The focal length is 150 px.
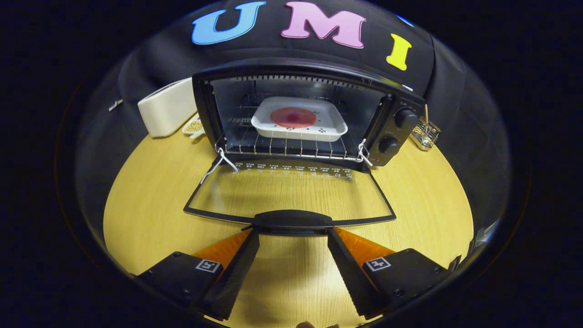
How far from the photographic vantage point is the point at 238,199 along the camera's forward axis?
21.8 cm

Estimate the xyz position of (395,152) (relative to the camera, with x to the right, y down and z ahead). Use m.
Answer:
(0.180, -0.036, 0.225)

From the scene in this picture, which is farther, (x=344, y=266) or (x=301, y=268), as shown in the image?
(x=301, y=268)

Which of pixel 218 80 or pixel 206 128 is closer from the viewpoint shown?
pixel 218 80

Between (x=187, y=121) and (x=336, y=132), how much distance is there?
0.439 m

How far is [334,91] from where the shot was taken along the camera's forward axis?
12.87 inches

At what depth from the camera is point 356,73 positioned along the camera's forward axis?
0.130 meters

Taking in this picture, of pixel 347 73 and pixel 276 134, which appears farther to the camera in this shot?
pixel 276 134

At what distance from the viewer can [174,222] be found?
169 millimetres

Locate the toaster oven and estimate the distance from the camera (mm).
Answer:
[300,114], 235 mm

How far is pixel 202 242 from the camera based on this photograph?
6.30 inches

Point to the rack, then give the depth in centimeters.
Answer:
[287,146], 22.6 centimeters

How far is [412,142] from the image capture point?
0.385 meters

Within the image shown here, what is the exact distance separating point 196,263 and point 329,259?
0.167 metres

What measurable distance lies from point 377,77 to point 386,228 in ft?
0.882

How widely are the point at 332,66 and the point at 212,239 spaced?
0.980 ft

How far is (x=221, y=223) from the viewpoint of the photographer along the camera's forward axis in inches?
7.35

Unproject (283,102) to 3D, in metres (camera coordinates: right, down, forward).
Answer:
(-0.023, -0.144, 0.252)

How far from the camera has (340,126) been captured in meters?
0.217

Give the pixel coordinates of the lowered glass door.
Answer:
(291, 193)
